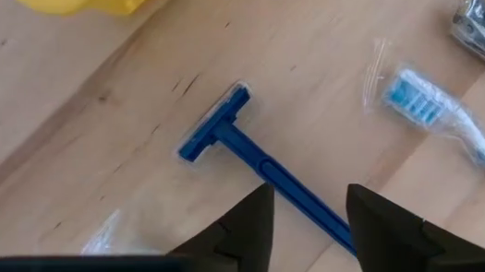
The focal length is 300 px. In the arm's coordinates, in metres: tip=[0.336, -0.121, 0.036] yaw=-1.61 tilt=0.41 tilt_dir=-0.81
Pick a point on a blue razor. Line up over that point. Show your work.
Blue razor: at (263, 167)
Where the gripper would land: (288, 185)
Offset right in the image ≈ -0.012 m
Offset up in the image ≈ 0.009 m
Image right, in the arm's axes = (cos(yaw), sin(yaw)) = (cos(-1.61), sin(-1.61)) = (-0.039, -0.999)
Image up, in the arm's axes = (-sin(yaw), cos(yaw)) = (0.999, -0.039)
Move = offset right × image right + offset up × image up = -0.012 × (-0.039, -0.999) + 0.009 × (0.999, -0.039) = (0.009, 0.012) m
New position = tip + move = (0.336, -0.121) + (0.009, 0.012) = (0.345, -0.109) m
Length of the move = √(0.009² + 0.012²) = 0.015 m
Lined up to begin with (within 0.02 m)? 0.015 < 0.02, so yes
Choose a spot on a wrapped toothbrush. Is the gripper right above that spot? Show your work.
Wrapped toothbrush: at (467, 136)
Where the gripper would land: (288, 185)
Offset right in the image ≈ 0.105 m
Offset up in the image ≈ 0.021 m
Image right, in the arm's axes = (cos(yaw), sin(yaw)) = (cos(-1.61), sin(-1.61)) = (-0.039, -0.999)
Image up, in the arm's axes = (-sin(yaw), cos(yaw)) = (0.999, -0.039)
Move = offset right × image right + offset up × image up = 0.105 × (-0.039, -0.999) + 0.021 × (0.999, -0.039) = (0.017, -0.106) m
New position = tip + move = (0.336, -0.121) + (0.017, -0.106) = (0.353, -0.227) m
Length of the move = √(0.017² + (-0.106)²) = 0.107 m
Lined up (within 0.02 m)? 0.107 ≥ 0.02, so no
